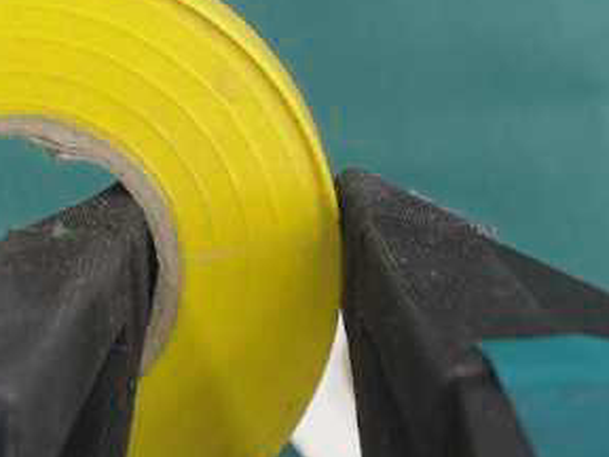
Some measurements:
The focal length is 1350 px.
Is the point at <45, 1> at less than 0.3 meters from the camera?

Yes

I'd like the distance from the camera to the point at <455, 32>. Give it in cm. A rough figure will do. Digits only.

38

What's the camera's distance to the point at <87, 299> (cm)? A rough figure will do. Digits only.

12

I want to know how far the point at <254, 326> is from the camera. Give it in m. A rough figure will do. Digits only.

0.15

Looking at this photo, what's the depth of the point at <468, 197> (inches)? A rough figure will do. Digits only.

15

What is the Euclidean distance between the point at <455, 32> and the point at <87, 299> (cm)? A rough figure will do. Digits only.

28

